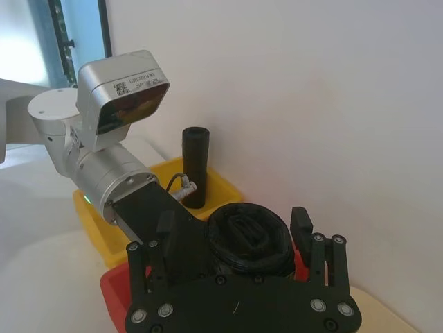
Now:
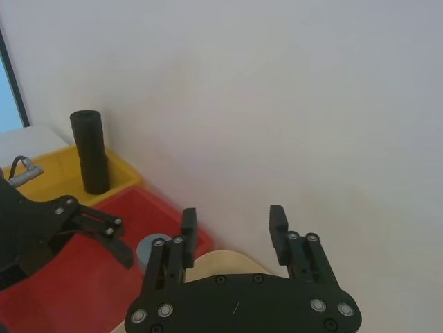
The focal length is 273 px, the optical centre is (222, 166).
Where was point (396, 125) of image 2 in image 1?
out of view
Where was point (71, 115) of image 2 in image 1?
[183, 131]
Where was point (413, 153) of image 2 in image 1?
out of view
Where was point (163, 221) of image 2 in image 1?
hidden
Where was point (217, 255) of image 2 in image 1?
hidden
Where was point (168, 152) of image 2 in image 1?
[280, 175]
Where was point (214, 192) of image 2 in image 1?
[333, 221]
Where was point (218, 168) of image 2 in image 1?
[345, 197]
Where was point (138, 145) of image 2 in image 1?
[243, 164]
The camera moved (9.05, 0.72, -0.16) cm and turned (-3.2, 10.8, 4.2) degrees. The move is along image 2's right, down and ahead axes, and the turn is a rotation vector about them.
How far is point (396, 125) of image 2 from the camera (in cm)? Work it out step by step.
In image 1: out of view, so can't triangulate
Estimated depth ≈ 19.3 cm
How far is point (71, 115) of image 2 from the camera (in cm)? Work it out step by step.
In image 1: (183, 131)
Lens distortion: small
Without the rotation = (183, 131) rotated by (3.2, -10.8, -4.2) degrees = (125, 118)
Shift in x = 125 − 71 = 54 px
Pixels from centre = 125 − 222 = -97 px
Depth = (focal length × move right − pixels from centre × move ahead) ÷ shift = (273 × 9.05 − (-97) × (-0.16)) ÷ 54 = (2470.65 − 15.52) ÷ 54 = 2455.13 ÷ 54 = 45.5 cm
